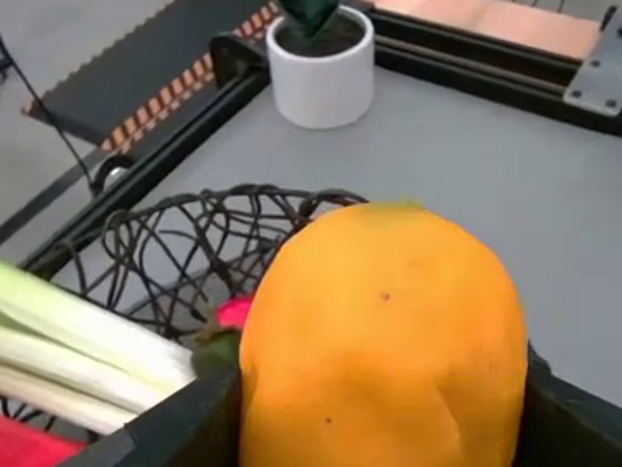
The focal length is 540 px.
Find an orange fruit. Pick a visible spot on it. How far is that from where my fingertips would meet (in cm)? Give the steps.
Where the fingertips would meet: at (370, 389), depth ≈ 11.0 cm
Orange fruit: at (383, 390), depth ≈ 8.0 cm
Ahead = object depth - fingertip depth = 8.0 - 11.0 = -3.0 cm
Right of the fingertips ≈ -0.1 cm
Down from the fingertips ≈ -0.5 cm
Distance = sqrt(ahead^2 + right^2 + down^2) = sqrt((-3.0)^2 + (-0.1)^2 + (-0.5)^2) = 3.0 cm
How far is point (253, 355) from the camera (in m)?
0.10
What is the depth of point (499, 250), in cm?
41.9
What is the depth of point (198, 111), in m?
0.52
